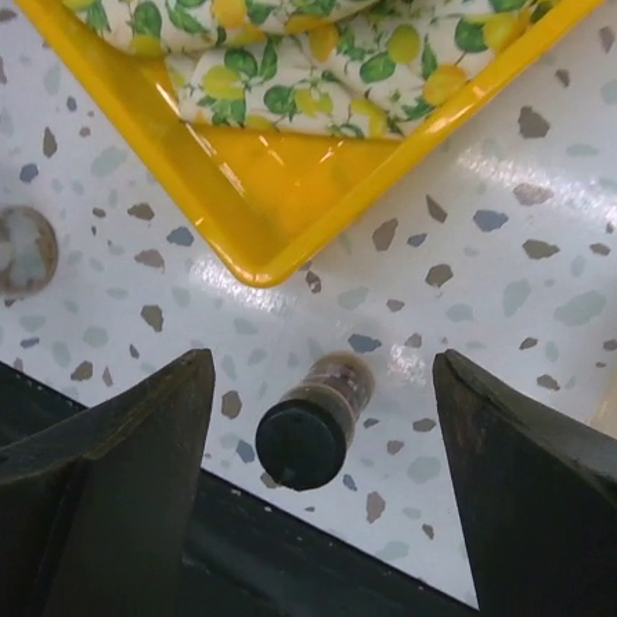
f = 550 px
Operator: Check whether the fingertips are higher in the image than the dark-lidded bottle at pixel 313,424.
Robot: yes
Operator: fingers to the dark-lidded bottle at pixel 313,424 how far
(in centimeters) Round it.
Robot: roughly 9 cm
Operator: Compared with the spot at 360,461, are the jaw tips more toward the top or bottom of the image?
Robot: top
